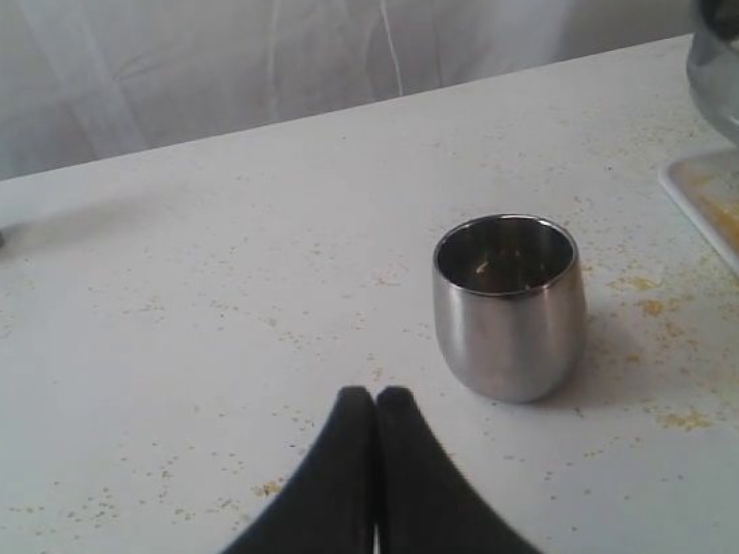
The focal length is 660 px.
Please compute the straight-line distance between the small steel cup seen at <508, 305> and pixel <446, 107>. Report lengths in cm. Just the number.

41.6

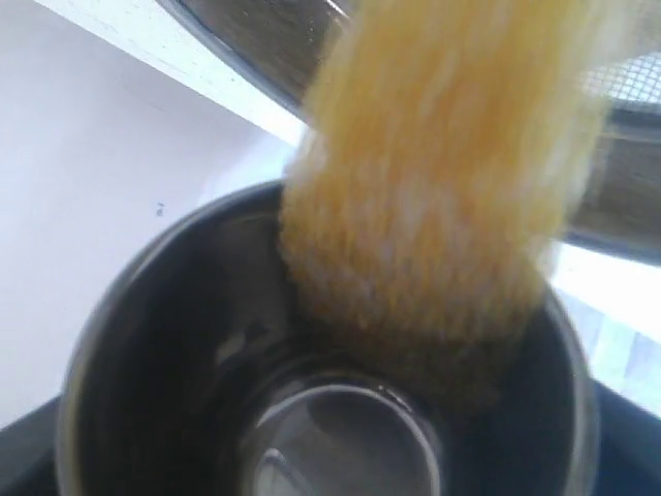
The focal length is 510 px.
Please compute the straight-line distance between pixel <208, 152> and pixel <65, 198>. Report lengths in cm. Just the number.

12.6

